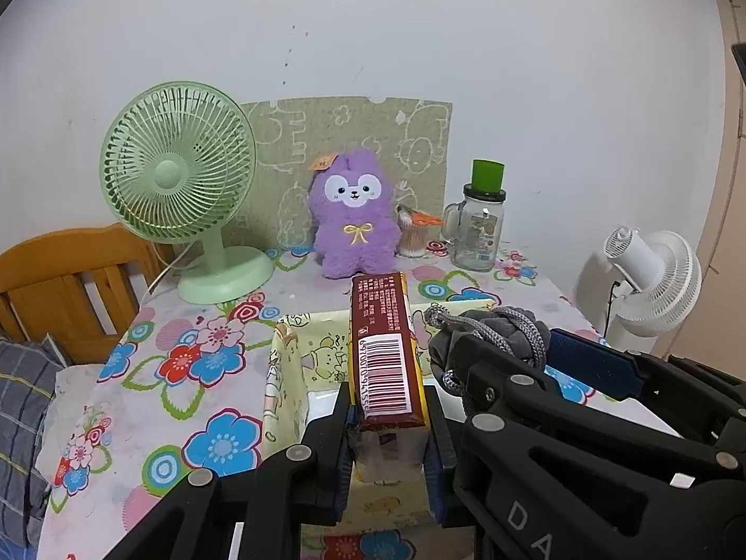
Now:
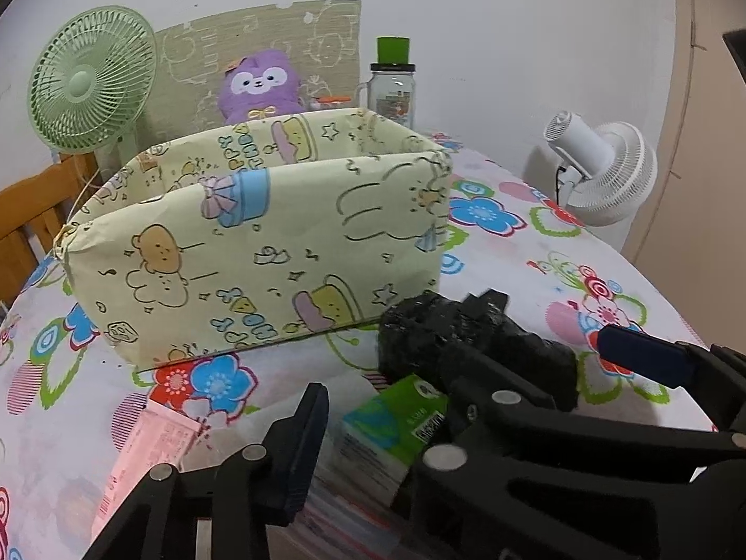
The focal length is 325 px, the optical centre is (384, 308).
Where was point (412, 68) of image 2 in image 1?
[503, 197]
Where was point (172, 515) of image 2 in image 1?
on the gripper
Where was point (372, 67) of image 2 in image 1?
[465, 192]
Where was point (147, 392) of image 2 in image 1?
[320, 555]
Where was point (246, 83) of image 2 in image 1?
[341, 191]
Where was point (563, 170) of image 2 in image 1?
[618, 284]
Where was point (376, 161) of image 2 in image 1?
hidden
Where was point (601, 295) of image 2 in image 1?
hidden
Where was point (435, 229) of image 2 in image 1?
hidden
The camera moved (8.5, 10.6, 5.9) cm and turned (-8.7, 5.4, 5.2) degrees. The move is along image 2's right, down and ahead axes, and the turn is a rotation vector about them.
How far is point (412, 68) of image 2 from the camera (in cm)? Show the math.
Same point in image 1: (503, 197)
Lens distortion: too large to triangulate
Estimated depth ≈ 40.0 cm
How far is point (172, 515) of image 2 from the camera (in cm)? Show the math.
Same point in image 1: it moves with the camera, so can't triangulate
Estimated depth ≈ 5.1 cm
